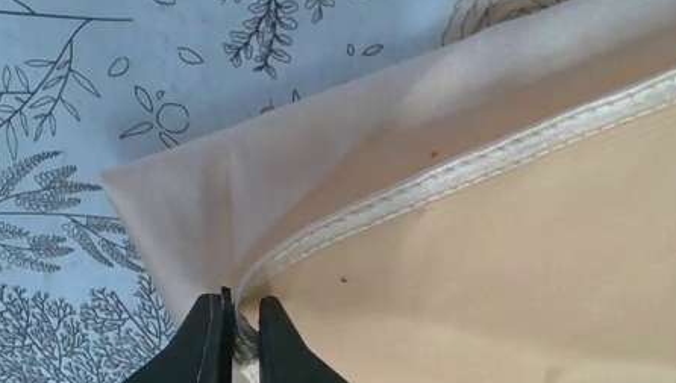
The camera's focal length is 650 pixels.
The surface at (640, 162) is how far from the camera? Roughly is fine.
About 154 mm
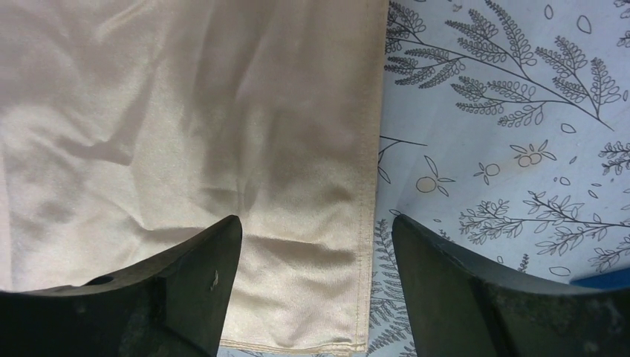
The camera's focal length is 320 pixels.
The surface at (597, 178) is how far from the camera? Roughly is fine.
About 132 mm
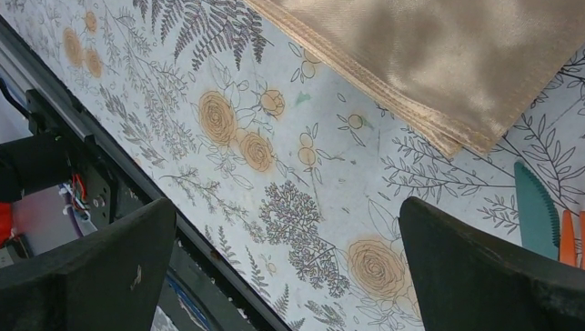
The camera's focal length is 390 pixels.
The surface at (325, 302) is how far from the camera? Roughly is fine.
About 269 mm
